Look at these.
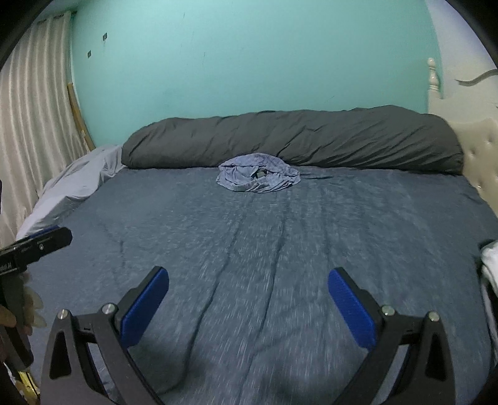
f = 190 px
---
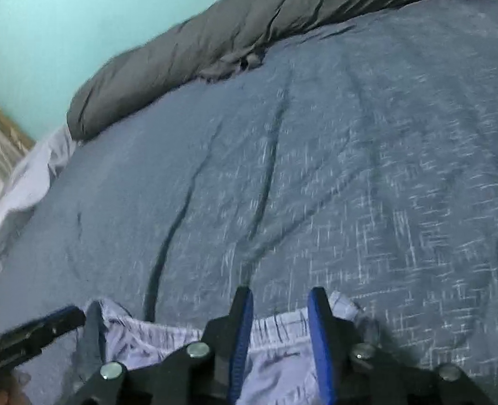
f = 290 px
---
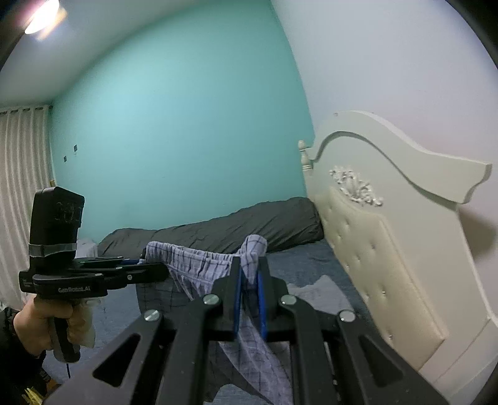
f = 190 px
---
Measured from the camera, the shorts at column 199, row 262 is 15 centimetres away.
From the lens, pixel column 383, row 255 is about 40 centimetres away.
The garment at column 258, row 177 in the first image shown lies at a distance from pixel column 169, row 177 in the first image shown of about 40 centimetres.
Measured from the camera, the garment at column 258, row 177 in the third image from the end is 63 centimetres away.
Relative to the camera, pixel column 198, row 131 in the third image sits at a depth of 123 centimetres.
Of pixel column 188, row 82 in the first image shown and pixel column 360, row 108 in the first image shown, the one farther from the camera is pixel column 188, row 82 in the first image shown.
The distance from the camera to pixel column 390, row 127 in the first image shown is 53 centimetres.
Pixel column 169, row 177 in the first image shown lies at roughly 77 centimetres from the camera.
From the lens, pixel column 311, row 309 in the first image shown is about 28 centimetres away.
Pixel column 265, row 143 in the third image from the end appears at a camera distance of 70 centimetres.
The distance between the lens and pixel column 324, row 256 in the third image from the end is 37 centimetres.
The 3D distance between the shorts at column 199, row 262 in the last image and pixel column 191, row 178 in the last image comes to 128 centimetres.
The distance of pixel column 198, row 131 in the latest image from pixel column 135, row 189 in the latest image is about 71 centimetres.
